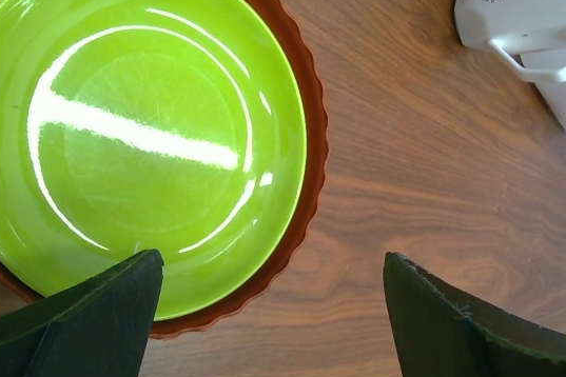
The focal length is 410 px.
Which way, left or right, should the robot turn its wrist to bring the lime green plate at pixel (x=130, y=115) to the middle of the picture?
Left
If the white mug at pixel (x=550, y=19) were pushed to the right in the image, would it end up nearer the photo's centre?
No
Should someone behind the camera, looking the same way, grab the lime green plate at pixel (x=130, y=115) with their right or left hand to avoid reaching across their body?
Left
